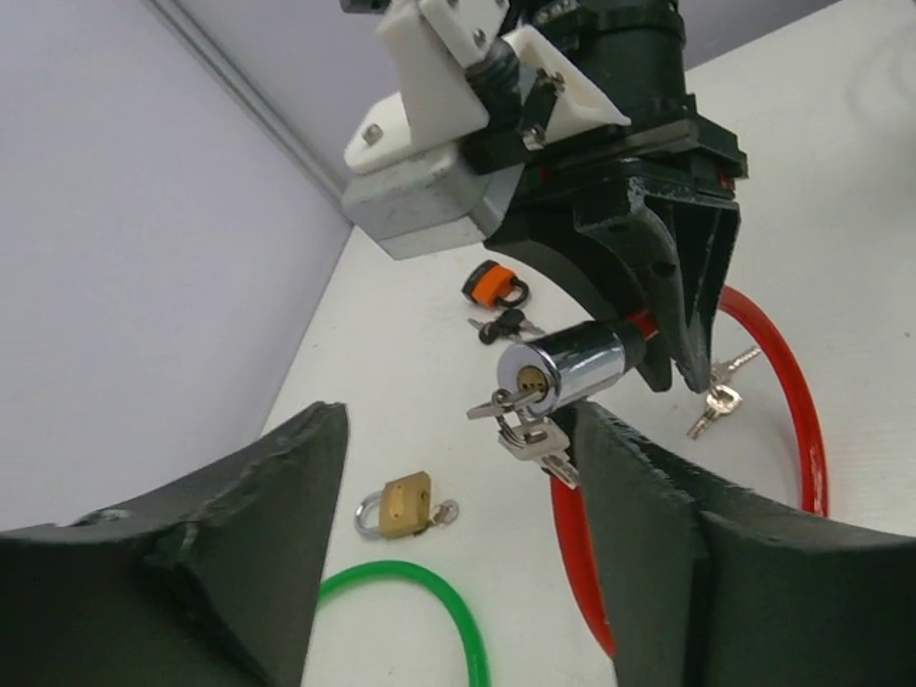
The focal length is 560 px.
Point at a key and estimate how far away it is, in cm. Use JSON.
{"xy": [723, 400], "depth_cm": 36.1}
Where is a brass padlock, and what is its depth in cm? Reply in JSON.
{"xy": [405, 497], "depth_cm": 45.1}
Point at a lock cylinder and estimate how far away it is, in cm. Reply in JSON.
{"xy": [570, 364], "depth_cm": 17.3}
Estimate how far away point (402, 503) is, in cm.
44.8
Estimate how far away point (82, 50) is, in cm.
62.4
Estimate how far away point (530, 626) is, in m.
0.35
